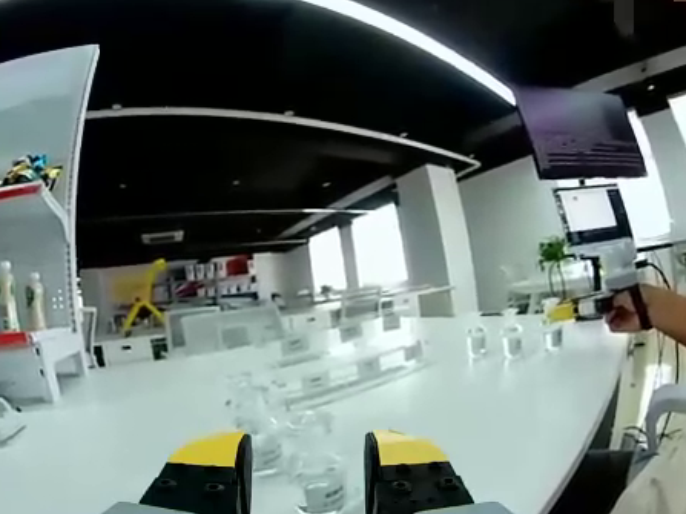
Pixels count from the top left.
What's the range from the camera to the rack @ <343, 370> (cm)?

Measured from the camera, the rack @ <343, 370> is 54 cm away.

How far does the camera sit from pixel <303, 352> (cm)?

The depth of pixel <303, 352> is 55 cm.

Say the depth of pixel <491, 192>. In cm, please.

The estimated depth of pixel <491, 192> from the camera is 523 cm.

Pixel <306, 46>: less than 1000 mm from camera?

no

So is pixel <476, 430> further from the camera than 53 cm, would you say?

no

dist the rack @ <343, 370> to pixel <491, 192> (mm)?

The estimated distance from pixel <491, 192> to the rack @ <343, 370> is 5547 mm.

